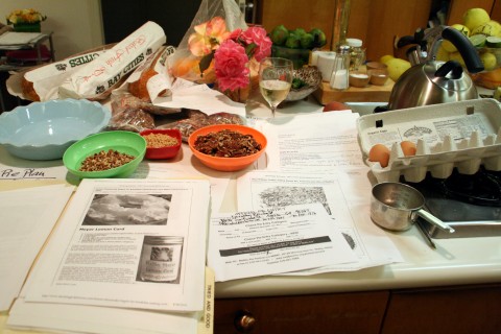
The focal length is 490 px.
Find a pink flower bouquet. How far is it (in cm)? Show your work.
Pixel: (224, 54)
Edges: (174, 65), (270, 46)
Apparent size = √((270 - 174)² + (65 - 46)²) = 98 px
Real size ≈ 25.2 cm
Distance from the camera = focal length · real size / apparent size = 490 · 25.2 / 98 = 126.0 cm
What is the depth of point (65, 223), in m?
0.832
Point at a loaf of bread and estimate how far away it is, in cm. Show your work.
Pixel: (114, 65)
Edges: (60, 97), (163, 30)
Apparent size = √((163 - 60)² + (97 - 30)²) = 123 px
Real size ≈ 32.8 cm
Distance from the camera = focal length · real size / apparent size = 490 · 32.8 / 123 = 130.7 cm
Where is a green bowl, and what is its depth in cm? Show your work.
Pixel: (105, 145)
Edges: (63, 161), (145, 146)
Apparent size = √((145 - 63)² + (161 - 146)²) = 83 px
Real size ≈ 17.6 cm
Distance from the camera = focal length · real size / apparent size = 490 · 17.6 / 83 = 103.9 cm
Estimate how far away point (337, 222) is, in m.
0.876
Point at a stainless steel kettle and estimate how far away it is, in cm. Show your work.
Pixel: (436, 73)
Edges: (388, 109), (472, 45)
Apparent size = √((472 - 388)² + (109 - 45)²) = 106 px
Real size ≈ 23.8 cm
Distance from the camera = focal length · real size / apparent size = 490 · 23.8 / 106 = 110.0 cm
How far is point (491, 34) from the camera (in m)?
1.372
